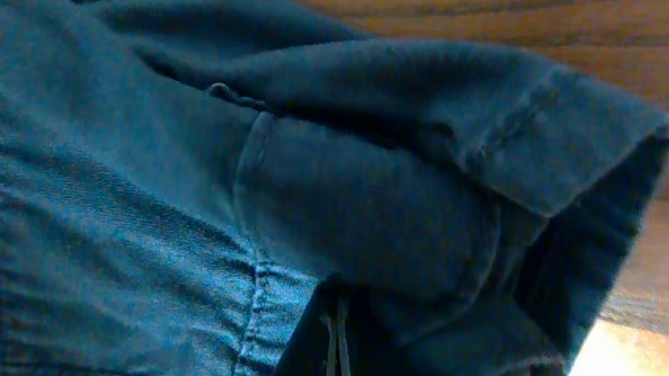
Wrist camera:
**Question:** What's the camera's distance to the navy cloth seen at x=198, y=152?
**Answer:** Roughly 3.8 inches.

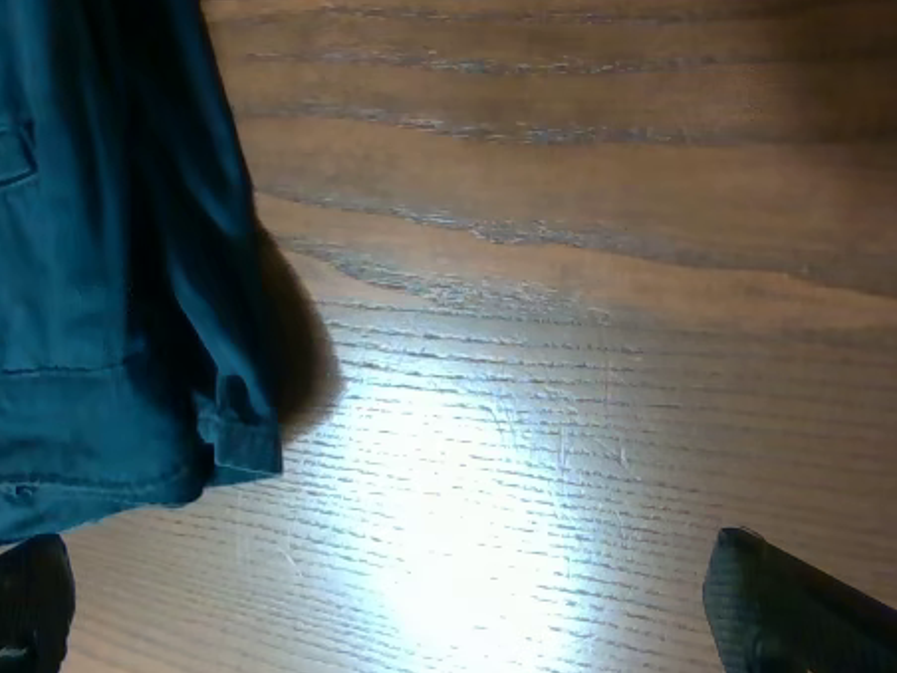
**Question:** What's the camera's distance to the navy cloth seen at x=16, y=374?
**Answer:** Roughly 8.0 inches.

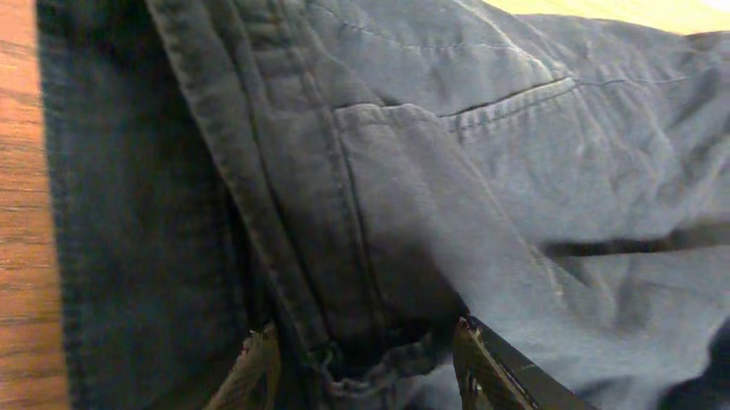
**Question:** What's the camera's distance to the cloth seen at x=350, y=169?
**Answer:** Roughly 3.5 inches.

